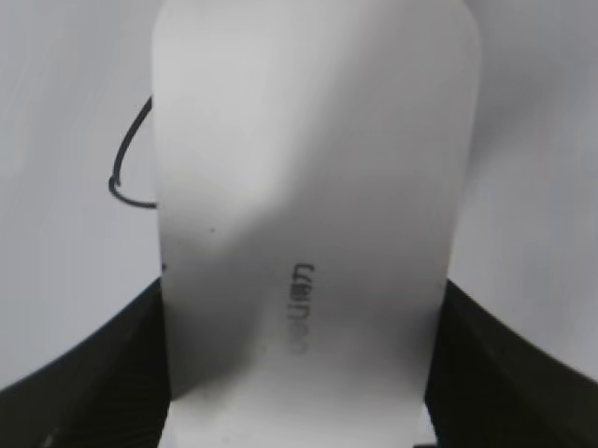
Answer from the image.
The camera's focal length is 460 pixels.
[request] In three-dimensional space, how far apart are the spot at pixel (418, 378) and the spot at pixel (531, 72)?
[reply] 0.135 meters.
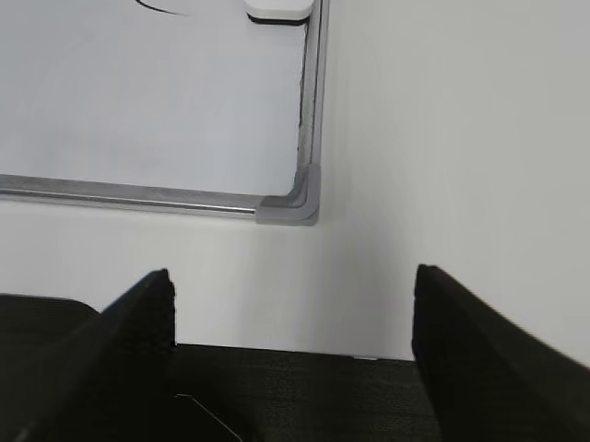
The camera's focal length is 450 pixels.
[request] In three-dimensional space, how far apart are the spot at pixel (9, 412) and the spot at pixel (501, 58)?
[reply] 0.424 meters.
